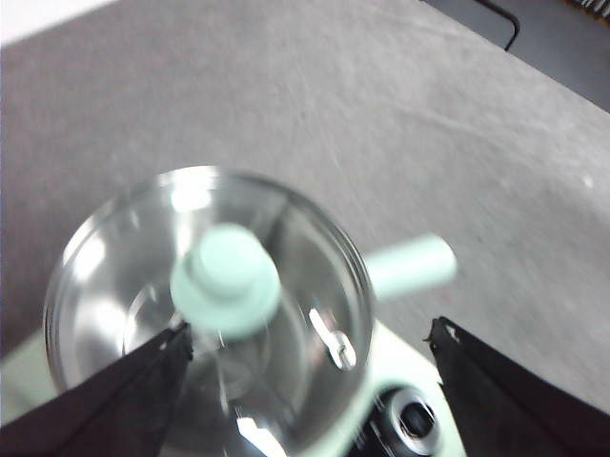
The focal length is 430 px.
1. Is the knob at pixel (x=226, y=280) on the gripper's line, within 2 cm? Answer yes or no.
No
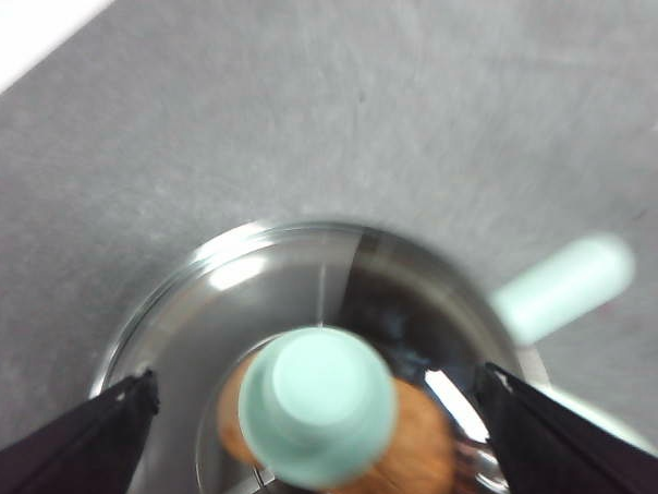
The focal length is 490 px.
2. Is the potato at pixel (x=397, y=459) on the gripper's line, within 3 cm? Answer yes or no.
No
